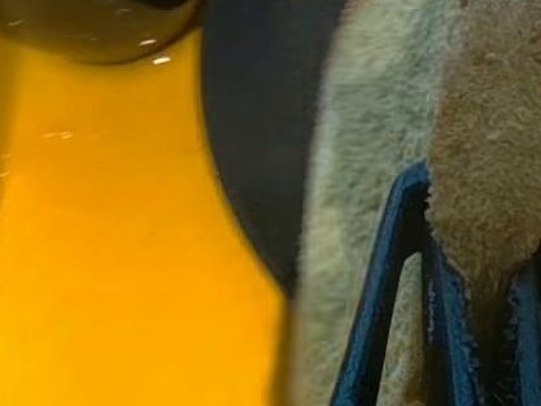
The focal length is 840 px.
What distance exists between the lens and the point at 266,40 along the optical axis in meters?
0.242

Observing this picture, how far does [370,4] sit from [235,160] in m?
0.099

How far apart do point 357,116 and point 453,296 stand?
2.05 inches

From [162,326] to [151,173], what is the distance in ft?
0.152

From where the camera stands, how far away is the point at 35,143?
0.889ft

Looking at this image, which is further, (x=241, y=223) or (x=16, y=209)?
(x=16, y=209)

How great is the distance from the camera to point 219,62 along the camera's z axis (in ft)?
0.791

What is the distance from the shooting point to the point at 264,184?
0.766ft

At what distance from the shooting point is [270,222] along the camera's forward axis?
0.757 feet

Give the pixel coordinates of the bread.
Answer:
(465, 83)

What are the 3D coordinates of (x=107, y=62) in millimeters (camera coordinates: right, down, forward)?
(-48, -42, 264)

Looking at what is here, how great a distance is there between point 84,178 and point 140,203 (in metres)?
0.020

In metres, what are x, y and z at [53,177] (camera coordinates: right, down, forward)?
(-0.065, -0.008, 0.267)

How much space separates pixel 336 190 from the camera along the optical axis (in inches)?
5.61

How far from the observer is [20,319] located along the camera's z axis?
0.259 meters

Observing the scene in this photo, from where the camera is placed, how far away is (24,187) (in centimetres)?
26.8
